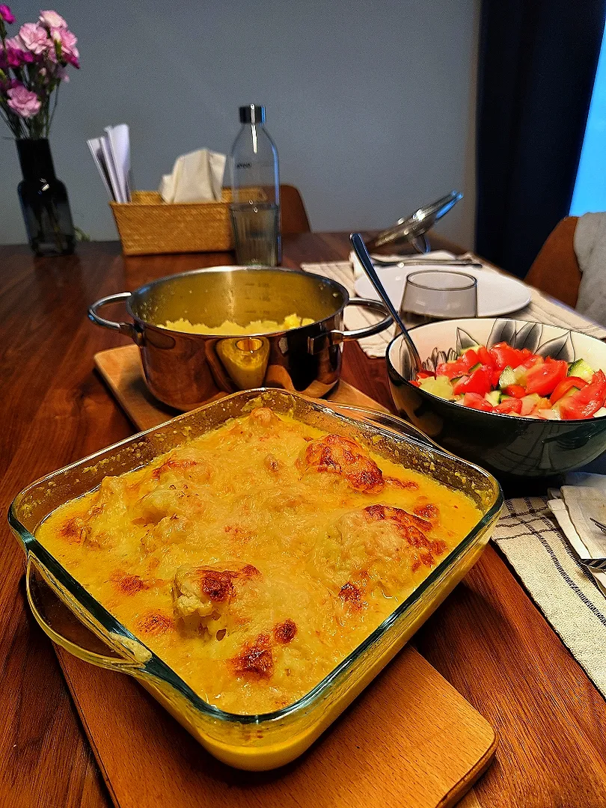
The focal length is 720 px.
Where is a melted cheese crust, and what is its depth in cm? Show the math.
Pixel: (256, 554)
Endpoints: (72, 573), (479, 518)
Apparent size = √((479 − 72)² + (573 − 518)²) = 411 px
Real size ≈ 27.3 cm
Depth = focal length × real size / apparent size = 720 × 27.3 / 411 = 47.8 cm
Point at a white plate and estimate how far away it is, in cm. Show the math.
Pixel: (488, 288)
Endpoints: (359, 278), (528, 294)
Apparent size = √((528 − 359)² + (294 − 278)²) = 170 px
Real size ≈ 24.5 cm
Depth = focal length × real size / apparent size = 720 × 24.5 / 170 = 103.8 cm
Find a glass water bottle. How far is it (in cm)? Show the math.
Pixel: (255, 191)
Endpoints: (251, 104), (259, 264)
Apparent size = √((259 − 251)² + (264 − 104)²) = 160 px
Real size ≈ 26.9 cm
Depth = focal length × real size / apparent size = 720 × 26.9 / 160 = 121.0 cm
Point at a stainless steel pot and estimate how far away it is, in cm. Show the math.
Pixel: (239, 354)
Endpoints: (95, 322), (389, 325)
Apparent size = √((389 − 95)² + (325 − 322)²) = 294 px
Real size ≈ 28.1 cm
Depth = focal length × real size / apparent size = 720 × 28.1 / 294 = 68.8 cm
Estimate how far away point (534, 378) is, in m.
0.658
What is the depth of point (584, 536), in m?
0.557
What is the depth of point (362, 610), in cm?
45.0
